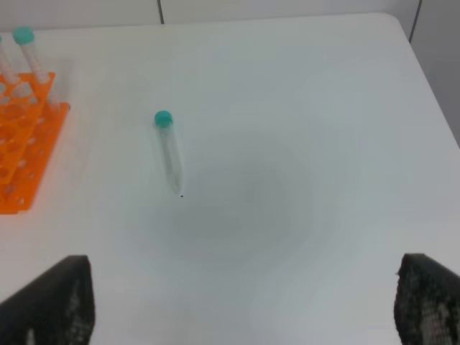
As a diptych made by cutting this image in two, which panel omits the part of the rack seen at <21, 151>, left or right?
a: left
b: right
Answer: b: right
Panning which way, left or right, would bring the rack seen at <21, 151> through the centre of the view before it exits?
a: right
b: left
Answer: b: left
